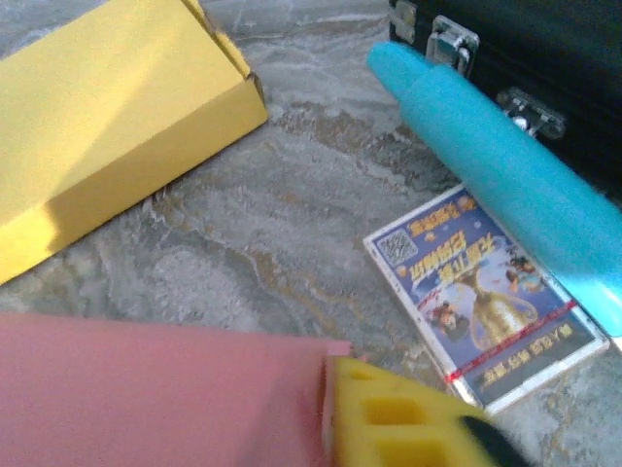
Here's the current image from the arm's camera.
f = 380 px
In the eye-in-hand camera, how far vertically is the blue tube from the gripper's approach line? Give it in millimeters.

up 34

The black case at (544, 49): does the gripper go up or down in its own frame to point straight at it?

up

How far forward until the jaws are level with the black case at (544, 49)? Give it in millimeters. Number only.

102

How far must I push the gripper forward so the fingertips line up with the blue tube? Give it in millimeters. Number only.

87

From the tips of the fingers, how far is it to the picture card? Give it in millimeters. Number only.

100

